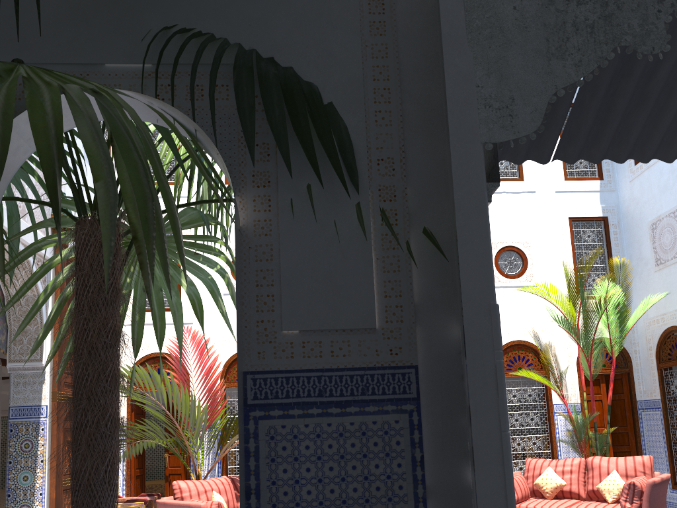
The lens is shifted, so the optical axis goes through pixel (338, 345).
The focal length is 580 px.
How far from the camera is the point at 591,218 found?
21.9ft

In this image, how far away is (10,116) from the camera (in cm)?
108

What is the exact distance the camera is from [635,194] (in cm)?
645

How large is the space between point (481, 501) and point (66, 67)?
160 cm

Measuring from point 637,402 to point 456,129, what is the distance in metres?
5.98

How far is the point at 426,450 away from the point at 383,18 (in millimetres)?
1272

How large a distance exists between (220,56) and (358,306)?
2.53 ft

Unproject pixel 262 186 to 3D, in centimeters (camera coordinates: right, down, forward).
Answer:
(-21, -45, 162)

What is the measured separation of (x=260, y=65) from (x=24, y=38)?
2.20ft

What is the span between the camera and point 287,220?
1605mm

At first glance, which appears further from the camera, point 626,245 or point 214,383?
point 626,245

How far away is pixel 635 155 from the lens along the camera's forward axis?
2.52 metres

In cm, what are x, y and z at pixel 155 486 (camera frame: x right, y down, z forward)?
(-237, 182, 747)

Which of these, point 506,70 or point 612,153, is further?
point 612,153

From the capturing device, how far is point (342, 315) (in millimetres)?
1578

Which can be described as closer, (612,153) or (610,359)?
(612,153)

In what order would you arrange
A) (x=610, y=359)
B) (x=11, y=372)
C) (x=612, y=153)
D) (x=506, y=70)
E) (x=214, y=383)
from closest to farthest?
1. (x=506, y=70)
2. (x=612, y=153)
3. (x=11, y=372)
4. (x=214, y=383)
5. (x=610, y=359)

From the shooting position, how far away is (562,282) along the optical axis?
258 inches

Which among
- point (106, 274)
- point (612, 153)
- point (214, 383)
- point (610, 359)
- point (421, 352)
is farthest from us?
point (610, 359)

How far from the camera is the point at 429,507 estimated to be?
1.54 meters

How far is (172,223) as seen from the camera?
4.81 ft

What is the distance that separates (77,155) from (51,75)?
28.9 inches

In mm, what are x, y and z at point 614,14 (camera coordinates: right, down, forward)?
(692, -831, 1453)
